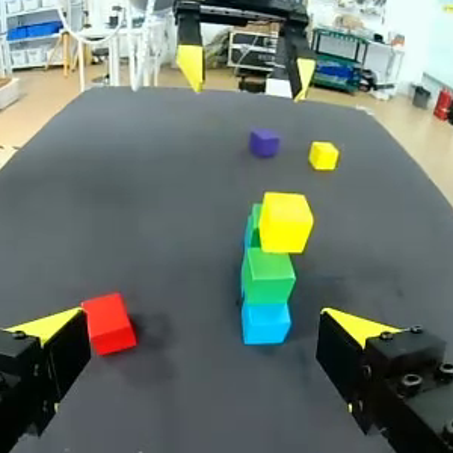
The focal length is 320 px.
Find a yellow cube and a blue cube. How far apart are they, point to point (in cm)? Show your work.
Yellow cube: at (287, 221), depth ≈ 20.3 cm
Blue cube: at (268, 322), depth ≈ 20.8 cm
Difference across the image ≈ 7.1 cm
Depth difference = 20.8 − 20.3 = 0.5 cm
Total distance = √(difference across the image² + depth difference²) = √(7.1² + 0.5²) = 7.1 cm
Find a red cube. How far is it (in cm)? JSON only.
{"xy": [109, 325], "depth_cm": 19.2}
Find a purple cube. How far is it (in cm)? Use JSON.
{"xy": [263, 141], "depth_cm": 43.9}
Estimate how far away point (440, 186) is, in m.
1.940
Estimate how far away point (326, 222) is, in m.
0.343
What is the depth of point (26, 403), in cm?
5.7
